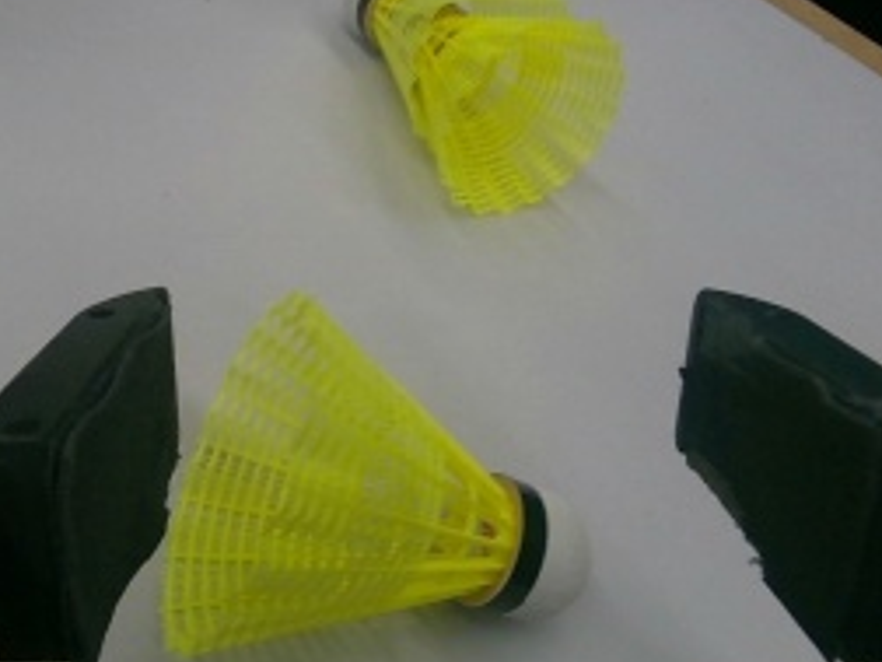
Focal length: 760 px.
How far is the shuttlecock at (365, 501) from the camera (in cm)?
13.0
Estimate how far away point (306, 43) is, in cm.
28.1
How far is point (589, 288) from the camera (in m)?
0.23
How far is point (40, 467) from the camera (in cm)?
6.4
